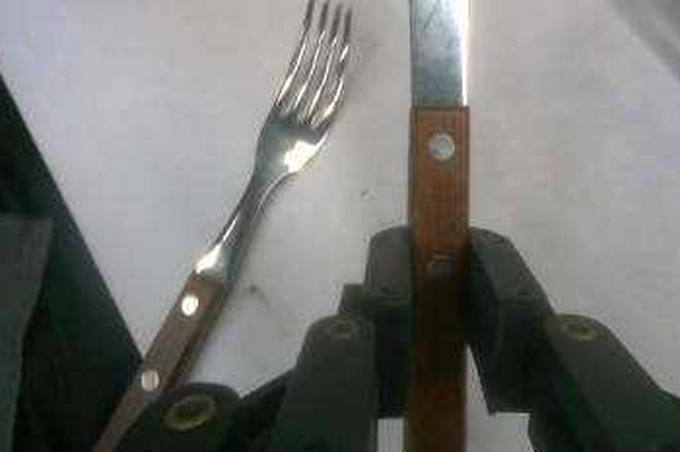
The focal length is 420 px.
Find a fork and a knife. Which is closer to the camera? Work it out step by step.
Fork: pixel (282, 146), depth: about 15.7 cm
Knife: pixel (436, 127), depth: about 9.0 cm
Compare the depths: 9.0 < 15.7
Closer to the camera: knife
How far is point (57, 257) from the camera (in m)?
0.206
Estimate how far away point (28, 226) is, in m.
0.209
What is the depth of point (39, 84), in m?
0.169
